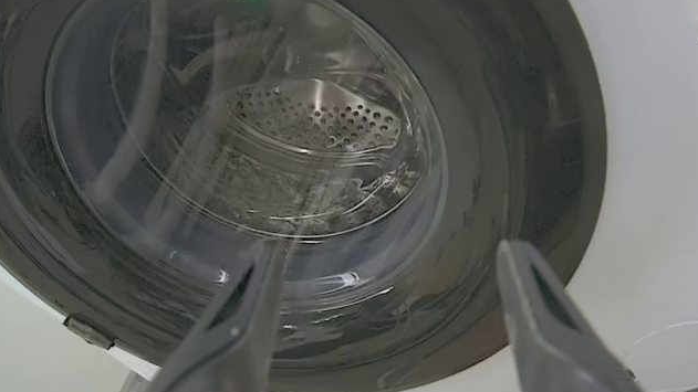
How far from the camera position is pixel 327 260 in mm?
511

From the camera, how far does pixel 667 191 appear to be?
0.40m

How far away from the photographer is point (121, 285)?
0.50 m

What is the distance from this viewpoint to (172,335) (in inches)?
20.41

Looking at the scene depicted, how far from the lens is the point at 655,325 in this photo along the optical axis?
48.3cm

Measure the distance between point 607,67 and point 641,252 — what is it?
174mm

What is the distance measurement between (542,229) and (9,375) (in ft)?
3.91

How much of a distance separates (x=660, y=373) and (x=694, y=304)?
0.341ft

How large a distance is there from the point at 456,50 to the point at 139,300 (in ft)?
1.21

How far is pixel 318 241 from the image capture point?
51.3 centimetres

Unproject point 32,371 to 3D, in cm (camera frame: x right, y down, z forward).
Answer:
(-67.9, 37.7, 117.2)

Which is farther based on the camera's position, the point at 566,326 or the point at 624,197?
the point at 624,197

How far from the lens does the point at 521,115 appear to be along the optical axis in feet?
1.08

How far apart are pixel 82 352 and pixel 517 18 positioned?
4.172ft

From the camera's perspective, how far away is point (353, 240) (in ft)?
1.64

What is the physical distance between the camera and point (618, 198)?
1.314ft

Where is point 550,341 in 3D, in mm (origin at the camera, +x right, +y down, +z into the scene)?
(31, 23, 82)

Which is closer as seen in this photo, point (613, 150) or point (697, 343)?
point (613, 150)

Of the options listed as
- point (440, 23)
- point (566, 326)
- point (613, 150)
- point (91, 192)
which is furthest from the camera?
point (91, 192)

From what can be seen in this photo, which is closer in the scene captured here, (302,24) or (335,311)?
(302,24)

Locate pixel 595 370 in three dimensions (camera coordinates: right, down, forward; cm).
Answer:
(3.6, 2.5, 7.6)

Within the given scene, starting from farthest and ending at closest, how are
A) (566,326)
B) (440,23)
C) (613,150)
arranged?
(613,150) → (440,23) → (566,326)

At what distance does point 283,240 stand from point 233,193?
63 millimetres
